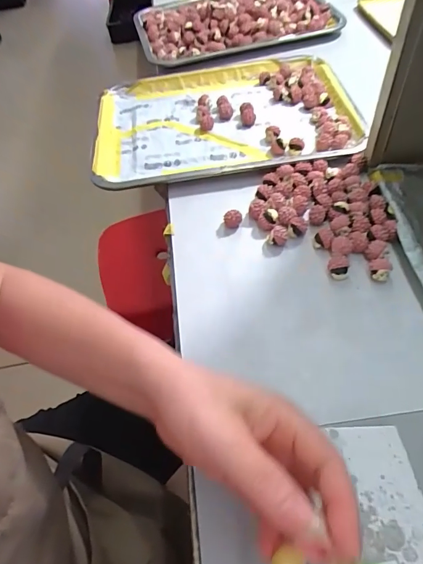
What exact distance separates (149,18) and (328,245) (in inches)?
30.56

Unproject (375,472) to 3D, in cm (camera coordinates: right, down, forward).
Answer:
(11.0, 12.7, 25.8)

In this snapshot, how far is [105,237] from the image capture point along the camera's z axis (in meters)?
0.881

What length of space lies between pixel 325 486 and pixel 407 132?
40.9 centimetres

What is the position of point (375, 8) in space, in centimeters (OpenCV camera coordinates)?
(32.7, -54.4, 76.9)

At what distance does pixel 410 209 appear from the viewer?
15.60 inches

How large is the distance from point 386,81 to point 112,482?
55.1 centimetres

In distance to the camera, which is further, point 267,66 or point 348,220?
point 267,66

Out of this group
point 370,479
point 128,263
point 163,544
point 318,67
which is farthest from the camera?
point 128,263

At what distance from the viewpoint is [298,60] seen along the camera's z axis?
2.077 ft

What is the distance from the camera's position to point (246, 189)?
0.465m

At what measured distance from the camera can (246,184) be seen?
470mm

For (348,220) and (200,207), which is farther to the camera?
(200,207)

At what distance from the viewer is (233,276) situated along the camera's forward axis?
39.7cm

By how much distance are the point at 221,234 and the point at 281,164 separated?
4.74 inches

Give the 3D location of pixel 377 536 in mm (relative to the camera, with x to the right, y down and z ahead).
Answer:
(102, 156, 238)

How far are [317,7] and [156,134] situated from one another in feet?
1.613

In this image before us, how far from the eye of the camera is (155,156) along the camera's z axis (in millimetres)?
526

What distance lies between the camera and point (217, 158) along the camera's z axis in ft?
1.694

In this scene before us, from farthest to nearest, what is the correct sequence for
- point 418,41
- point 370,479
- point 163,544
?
point 163,544, point 418,41, point 370,479

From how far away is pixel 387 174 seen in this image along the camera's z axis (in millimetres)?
433

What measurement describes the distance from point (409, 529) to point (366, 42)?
0.723 m

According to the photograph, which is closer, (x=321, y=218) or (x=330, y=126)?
(x=321, y=218)
